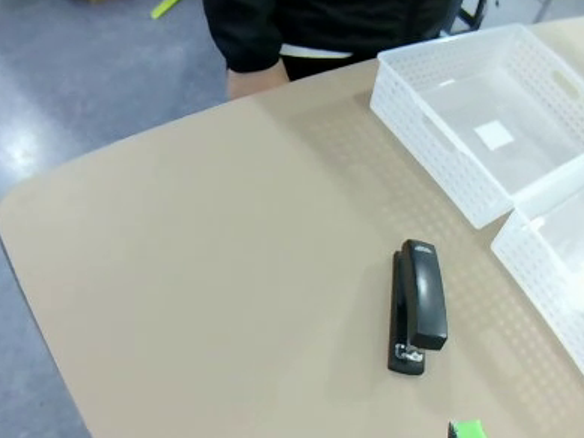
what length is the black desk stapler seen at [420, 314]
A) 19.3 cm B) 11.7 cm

B

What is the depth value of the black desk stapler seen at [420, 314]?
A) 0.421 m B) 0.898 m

A

